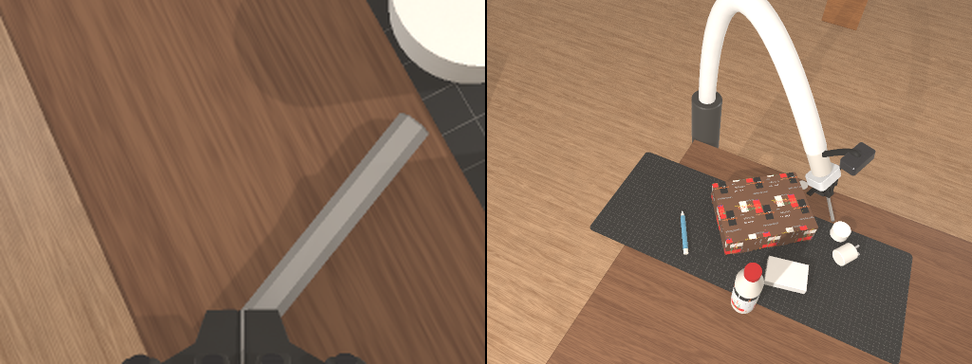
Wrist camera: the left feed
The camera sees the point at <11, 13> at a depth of 210 mm.
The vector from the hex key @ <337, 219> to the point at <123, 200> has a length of 59 mm.
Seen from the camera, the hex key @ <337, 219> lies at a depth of 183 mm.
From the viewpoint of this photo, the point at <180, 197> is 199 mm away.
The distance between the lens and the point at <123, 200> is 202 mm.
